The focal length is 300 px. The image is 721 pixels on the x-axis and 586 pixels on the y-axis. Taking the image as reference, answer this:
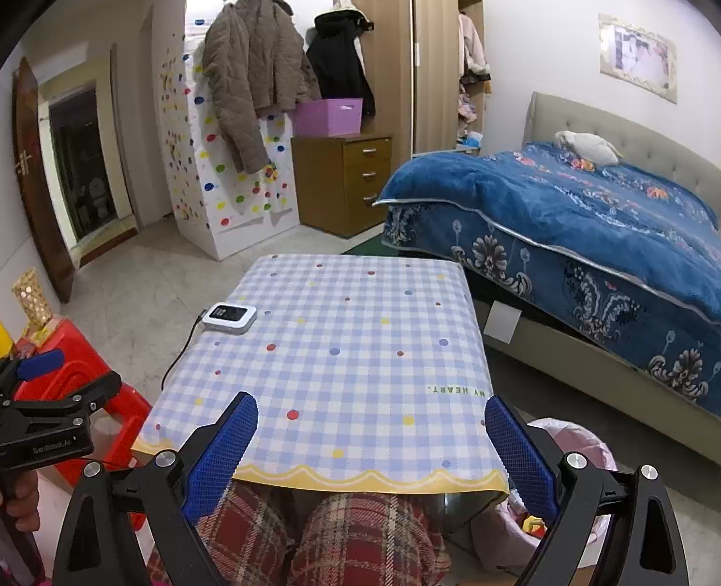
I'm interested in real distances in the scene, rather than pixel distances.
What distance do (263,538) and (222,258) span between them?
1611 mm

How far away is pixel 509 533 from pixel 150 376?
3.987 ft

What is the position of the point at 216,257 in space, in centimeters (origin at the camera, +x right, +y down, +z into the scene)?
(-85.2, -22.0, 161.8)

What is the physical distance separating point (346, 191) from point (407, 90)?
28.11 inches

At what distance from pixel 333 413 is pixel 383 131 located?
172.4 cm

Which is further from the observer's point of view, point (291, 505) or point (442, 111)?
point (442, 111)

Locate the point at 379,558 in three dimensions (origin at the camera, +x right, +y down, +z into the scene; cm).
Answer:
(1.5, 24.6, 19.6)

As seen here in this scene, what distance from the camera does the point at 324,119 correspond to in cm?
142.0

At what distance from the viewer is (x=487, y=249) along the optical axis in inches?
26.00

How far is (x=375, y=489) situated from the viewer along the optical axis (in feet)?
0.837

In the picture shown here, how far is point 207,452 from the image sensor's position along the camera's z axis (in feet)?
0.235

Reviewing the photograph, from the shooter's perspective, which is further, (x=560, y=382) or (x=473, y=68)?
(x=473, y=68)

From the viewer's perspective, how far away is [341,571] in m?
0.183

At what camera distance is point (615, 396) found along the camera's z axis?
55.5cm

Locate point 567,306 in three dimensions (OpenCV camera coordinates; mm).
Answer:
(472, 22, 562)

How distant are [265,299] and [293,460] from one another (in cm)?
32.4

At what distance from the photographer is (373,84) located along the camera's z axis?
1.486 meters

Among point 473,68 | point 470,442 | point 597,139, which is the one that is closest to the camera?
point 470,442

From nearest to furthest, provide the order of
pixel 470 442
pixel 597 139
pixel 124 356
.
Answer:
pixel 470 442
pixel 124 356
pixel 597 139

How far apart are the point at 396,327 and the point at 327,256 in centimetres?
27.9

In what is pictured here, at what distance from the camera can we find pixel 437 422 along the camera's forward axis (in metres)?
0.322

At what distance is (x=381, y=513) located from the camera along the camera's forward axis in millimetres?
235

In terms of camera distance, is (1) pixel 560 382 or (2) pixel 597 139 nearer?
(1) pixel 560 382
